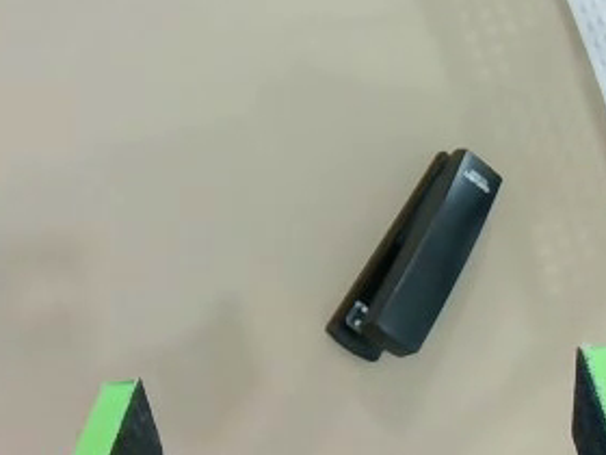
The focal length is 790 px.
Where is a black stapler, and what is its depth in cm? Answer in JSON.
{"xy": [397, 297], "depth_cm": 36.9}
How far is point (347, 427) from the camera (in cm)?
40.2
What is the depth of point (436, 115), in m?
0.440
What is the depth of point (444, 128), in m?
0.440
